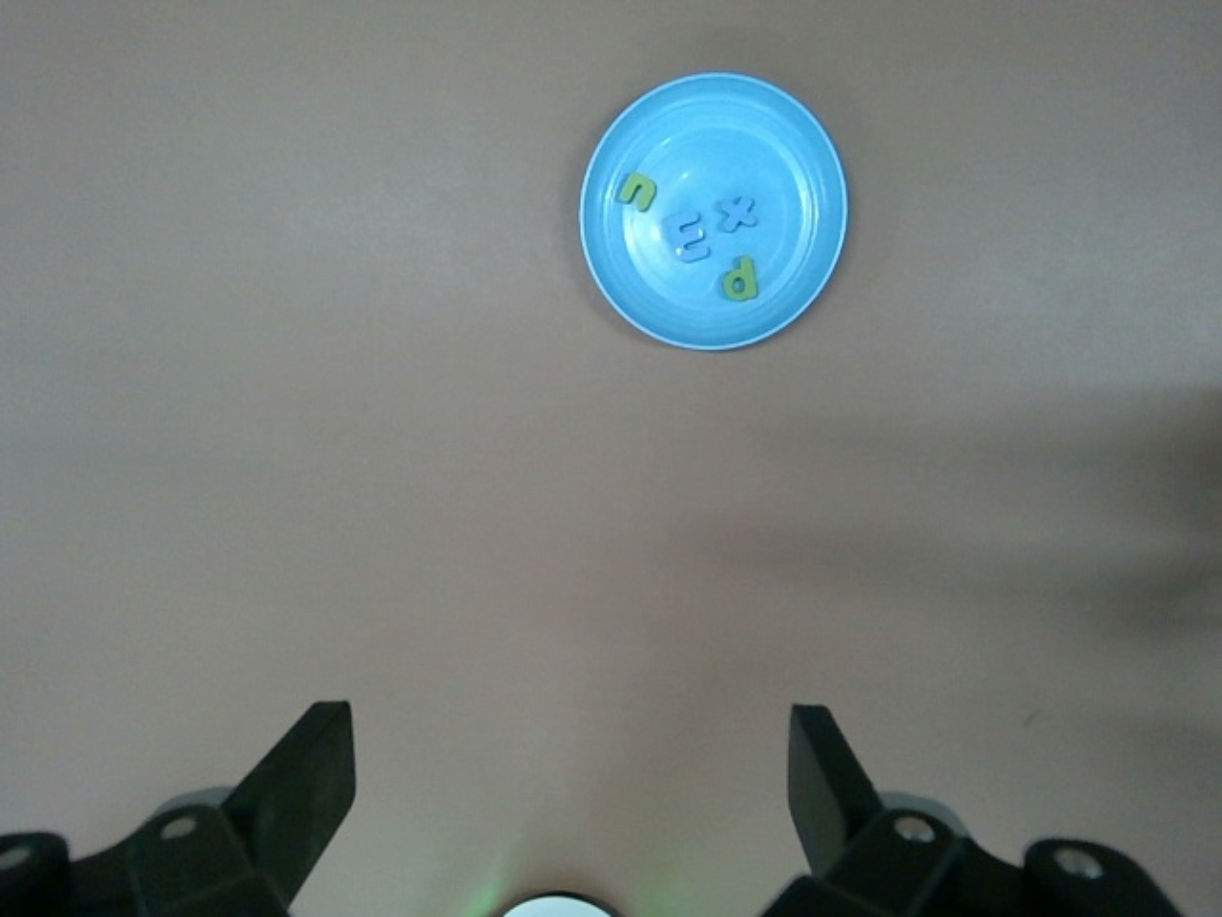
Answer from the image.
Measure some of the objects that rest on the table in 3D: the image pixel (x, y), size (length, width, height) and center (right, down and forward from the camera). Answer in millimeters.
1. blue plate: [715, 207]; [195, 194, 21]; [77, -186, 569] mm

